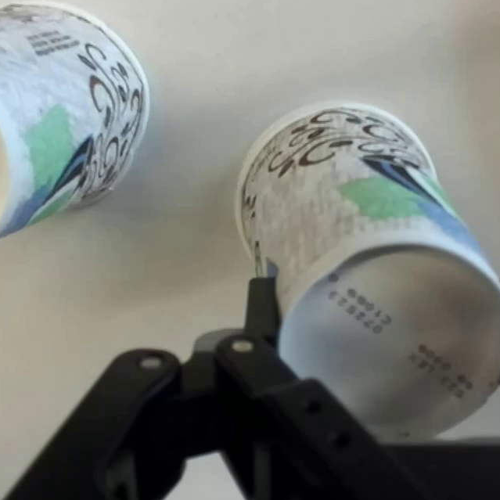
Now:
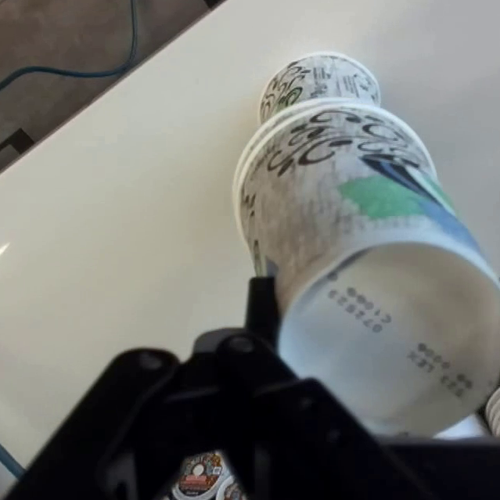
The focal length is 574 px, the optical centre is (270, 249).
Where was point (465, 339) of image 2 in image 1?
moved
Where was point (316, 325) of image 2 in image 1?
moved
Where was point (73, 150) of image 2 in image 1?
out of view
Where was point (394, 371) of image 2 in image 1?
moved
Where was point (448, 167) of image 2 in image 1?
[238, 249]
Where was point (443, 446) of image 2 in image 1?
on the gripper
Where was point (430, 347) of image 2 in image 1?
moved
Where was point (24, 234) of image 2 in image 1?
out of view
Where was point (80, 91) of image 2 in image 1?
out of view
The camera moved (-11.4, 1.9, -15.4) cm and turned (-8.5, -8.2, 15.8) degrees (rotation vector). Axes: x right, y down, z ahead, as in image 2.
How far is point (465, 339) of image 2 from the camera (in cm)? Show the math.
Same point in image 1: it moved, so can't triangulate
Depth by eye ≈ 14.9 cm
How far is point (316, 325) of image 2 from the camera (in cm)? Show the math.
Same point in image 1: it moved, so can't triangulate
Depth by eye ≈ 14.8 cm
